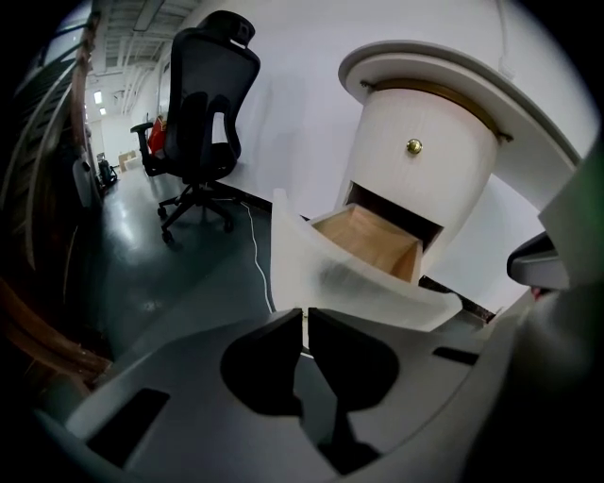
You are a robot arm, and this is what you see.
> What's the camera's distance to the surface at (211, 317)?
The camera is 434 millimetres from the surface at (211, 317).
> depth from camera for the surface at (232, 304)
Roughly 493 millimetres.
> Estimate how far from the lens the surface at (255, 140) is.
Maybe 819 millimetres.
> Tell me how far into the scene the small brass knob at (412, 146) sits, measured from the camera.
177 millimetres or so.
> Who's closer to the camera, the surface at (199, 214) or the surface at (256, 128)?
That would be the surface at (256, 128).
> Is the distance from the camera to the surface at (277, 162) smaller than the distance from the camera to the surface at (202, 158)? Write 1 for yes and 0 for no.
0
